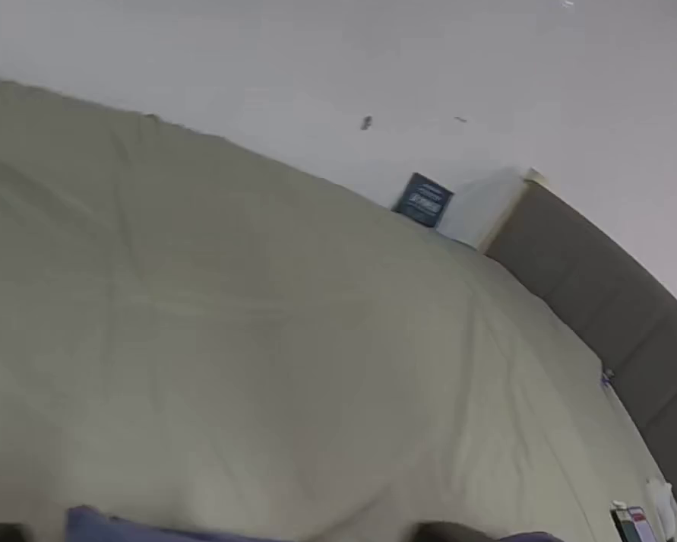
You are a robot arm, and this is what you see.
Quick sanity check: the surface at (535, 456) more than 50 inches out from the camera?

nope

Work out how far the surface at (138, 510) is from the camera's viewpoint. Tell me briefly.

7.8 inches, roughly.

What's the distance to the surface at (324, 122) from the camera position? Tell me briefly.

Estimated at 45.5 inches.

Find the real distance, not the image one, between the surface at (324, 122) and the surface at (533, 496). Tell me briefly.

Just about 39.5 inches.

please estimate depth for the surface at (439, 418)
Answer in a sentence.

It's 18.2 inches away.

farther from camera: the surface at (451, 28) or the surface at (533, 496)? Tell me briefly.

The surface at (451, 28), I'd say.

